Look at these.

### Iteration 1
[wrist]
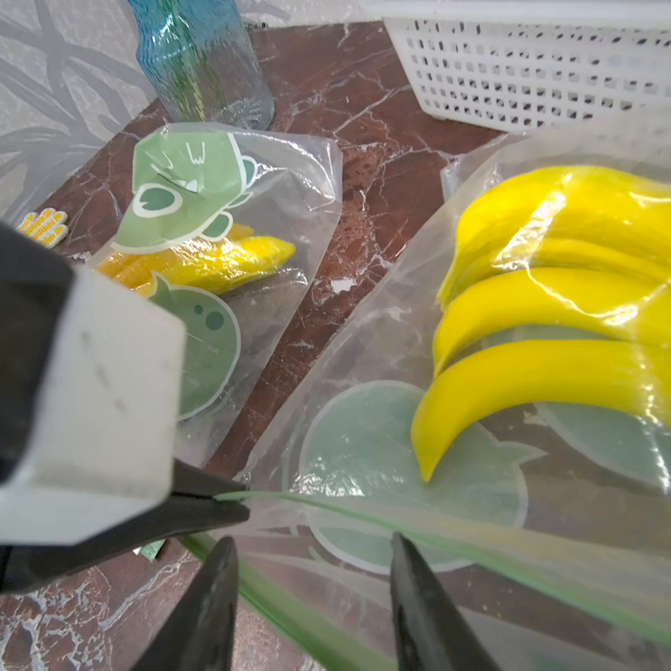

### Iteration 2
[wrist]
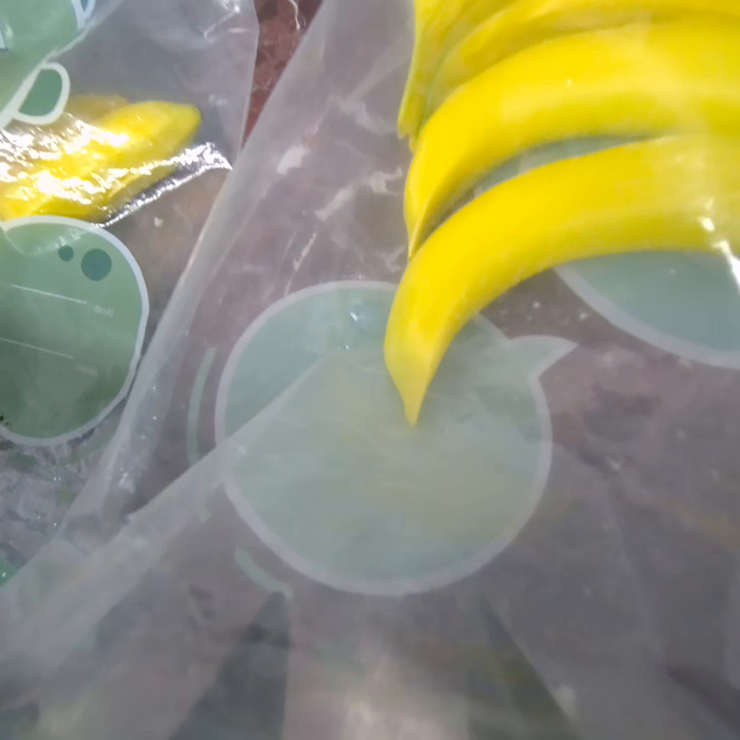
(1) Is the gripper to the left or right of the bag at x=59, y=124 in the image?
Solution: Right
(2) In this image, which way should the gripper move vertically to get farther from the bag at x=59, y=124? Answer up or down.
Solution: Down
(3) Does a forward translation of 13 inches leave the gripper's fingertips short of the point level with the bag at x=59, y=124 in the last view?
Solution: No
